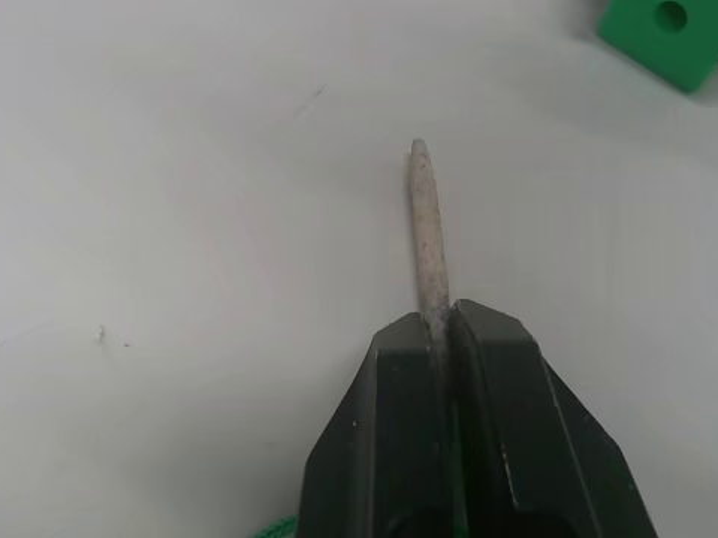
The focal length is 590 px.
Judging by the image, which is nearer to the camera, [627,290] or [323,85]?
[627,290]

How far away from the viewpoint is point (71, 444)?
3.74 inches

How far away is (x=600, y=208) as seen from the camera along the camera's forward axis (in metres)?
0.12

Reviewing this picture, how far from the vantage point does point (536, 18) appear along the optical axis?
0.15 metres

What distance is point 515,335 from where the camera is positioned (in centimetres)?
7.8

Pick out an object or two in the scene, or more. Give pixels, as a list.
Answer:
- thin green lace (428,221)

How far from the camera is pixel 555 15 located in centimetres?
14.9

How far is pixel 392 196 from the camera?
117 mm

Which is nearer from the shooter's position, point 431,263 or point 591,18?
point 431,263

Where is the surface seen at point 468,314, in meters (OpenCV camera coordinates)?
(0.017, 0.007, 0.089)

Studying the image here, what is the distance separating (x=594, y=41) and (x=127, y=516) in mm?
145

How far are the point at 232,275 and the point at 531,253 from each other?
56mm

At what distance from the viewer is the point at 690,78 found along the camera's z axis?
0.13 metres

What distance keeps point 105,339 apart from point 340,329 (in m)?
0.04

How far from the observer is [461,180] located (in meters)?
0.12

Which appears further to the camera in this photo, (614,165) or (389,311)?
(614,165)

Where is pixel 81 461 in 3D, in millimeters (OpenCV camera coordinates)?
(-43, 30, 94)
